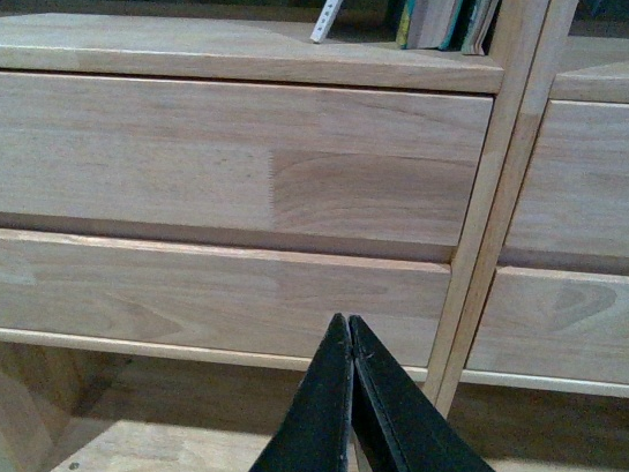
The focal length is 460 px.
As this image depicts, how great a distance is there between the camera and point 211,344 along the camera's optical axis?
0.493m

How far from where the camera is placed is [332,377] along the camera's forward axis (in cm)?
7.7

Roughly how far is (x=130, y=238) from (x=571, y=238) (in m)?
0.396

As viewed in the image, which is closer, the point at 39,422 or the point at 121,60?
the point at 121,60

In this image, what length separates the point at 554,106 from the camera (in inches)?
12.98

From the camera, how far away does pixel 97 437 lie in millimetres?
770

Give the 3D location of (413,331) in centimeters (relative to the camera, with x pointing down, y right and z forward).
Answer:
(9.5, 9.8, 46.0)

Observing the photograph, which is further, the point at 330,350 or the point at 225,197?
the point at 225,197

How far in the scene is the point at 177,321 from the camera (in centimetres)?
47.6

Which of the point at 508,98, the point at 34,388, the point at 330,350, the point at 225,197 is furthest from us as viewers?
the point at 34,388

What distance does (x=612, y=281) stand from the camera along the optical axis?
412 millimetres

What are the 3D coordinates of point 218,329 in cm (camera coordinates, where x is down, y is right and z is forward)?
(9.8, -10.0, 47.8)

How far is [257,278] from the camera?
43.5cm

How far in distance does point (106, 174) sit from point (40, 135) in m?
0.059

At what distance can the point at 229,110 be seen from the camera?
1.138ft

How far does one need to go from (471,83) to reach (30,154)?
357 millimetres

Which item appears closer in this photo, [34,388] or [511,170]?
[511,170]

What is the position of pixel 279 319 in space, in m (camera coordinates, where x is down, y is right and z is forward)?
(0.083, -0.035, 0.462)

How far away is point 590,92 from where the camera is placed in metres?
0.325

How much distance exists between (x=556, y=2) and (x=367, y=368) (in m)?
0.314

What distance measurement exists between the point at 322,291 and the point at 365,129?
16.3cm

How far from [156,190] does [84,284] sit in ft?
0.482

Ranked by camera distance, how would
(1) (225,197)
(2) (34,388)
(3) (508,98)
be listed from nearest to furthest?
(3) (508,98) < (1) (225,197) < (2) (34,388)
